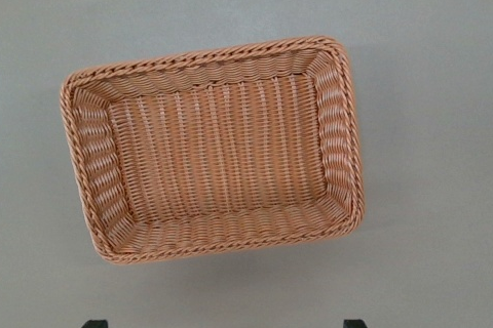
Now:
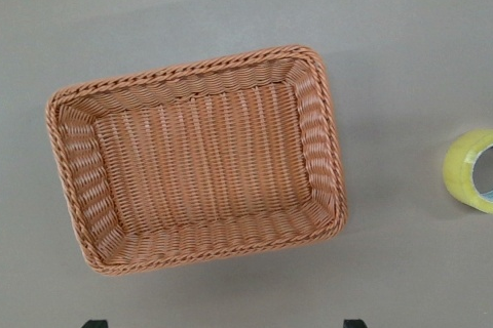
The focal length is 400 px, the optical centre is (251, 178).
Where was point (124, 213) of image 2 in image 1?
[135, 201]
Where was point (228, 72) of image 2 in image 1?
[249, 61]
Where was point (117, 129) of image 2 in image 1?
[131, 115]
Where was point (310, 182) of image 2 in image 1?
[326, 177]
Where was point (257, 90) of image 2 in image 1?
[276, 81]
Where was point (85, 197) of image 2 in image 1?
[97, 183]
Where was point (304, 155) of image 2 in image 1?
[321, 149]
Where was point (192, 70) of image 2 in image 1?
[213, 57]
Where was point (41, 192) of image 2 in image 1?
[51, 176]
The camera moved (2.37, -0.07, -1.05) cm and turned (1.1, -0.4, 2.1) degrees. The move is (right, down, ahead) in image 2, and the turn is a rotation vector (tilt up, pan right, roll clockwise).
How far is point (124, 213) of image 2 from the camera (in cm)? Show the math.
Same point in image 1: (135, 201)
Lens distortion: small
With the camera's turn undone = (135, 201) rotated by (-1.1, 0.4, -2.1) degrees = (139, 213)
Shift in x = 139 - 124 = 15 px
Pixels from centre = 139 - 251 = -112 px
Depth = (focal length × move right - pixels from centre × move ahead) / shift = (400 × 2.37 - (-112) × (-1.05)) / 15 = (948 - 117.6) / 15 = 830.4 / 15 = 55.4 cm
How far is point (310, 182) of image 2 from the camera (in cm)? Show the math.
Same point in image 1: (326, 177)
Lens distortion: small
With the camera's turn undone = (326, 177) rotated by (-1.1, 0.4, -2.1) degrees = (329, 182)
Shift in x = 329 - 310 = 19 px
Pixels from centre = 329 - 251 = 78 px
Depth = (focal length × move right - pixels from centre × move ahead) / shift = (400 × 2.37 - 78 × (-1.05)) / 19 = (948 - (-81.9)) / 19 = 1029.9 / 19 = 54.2 cm
